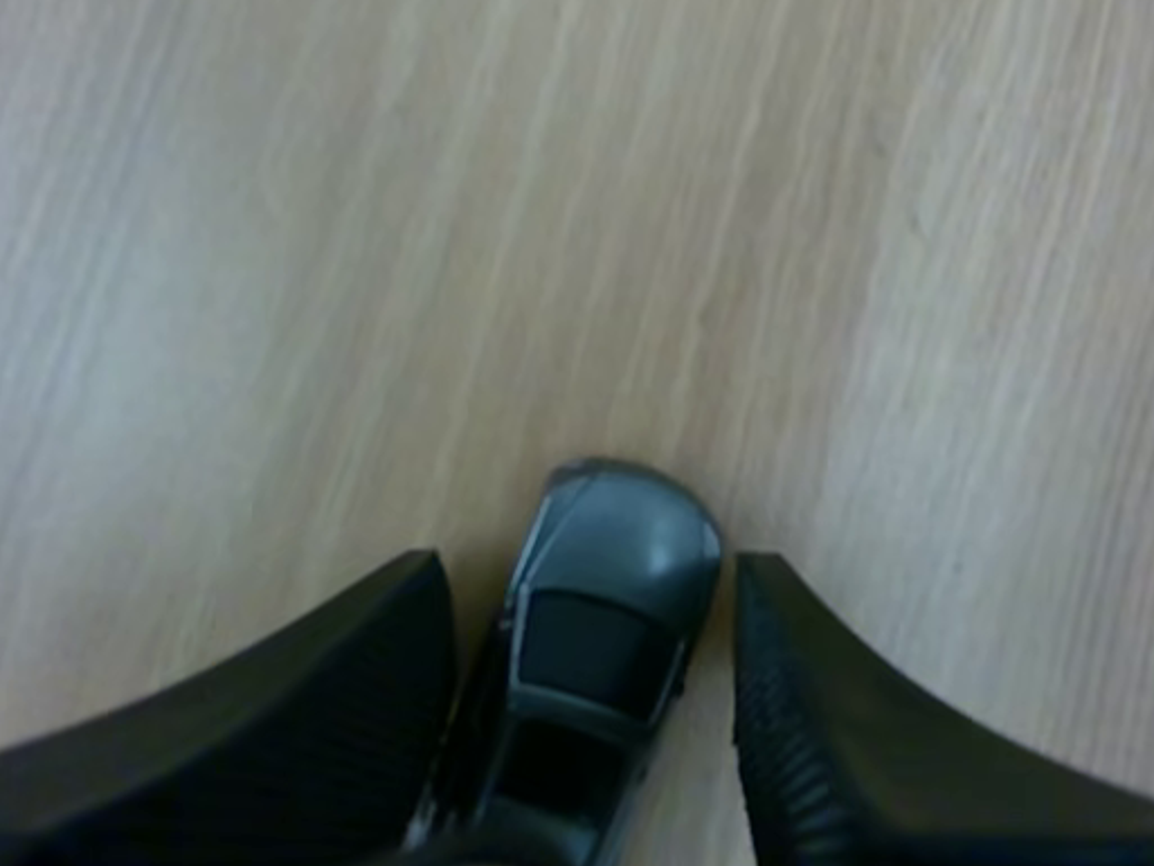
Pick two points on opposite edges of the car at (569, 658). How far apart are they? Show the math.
Real size ≈ 2.5 cm
Endpoints: (494, 629), (674, 699)
Apparent size = sqrt((674 - 494)^2 + (699 - 629)^2) = 193 px
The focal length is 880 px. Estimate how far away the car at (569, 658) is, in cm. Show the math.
Depth = focal length * real size / apparent size = 880 * 2.5 / 193 = 11.4 cm
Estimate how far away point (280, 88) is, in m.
0.12
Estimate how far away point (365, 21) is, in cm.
12.5
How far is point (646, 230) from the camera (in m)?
0.13
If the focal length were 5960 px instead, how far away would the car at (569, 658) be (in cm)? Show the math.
Depth = focal length * real size / apparent size = 5960 * 2.5 / 193 = 77.2 cm
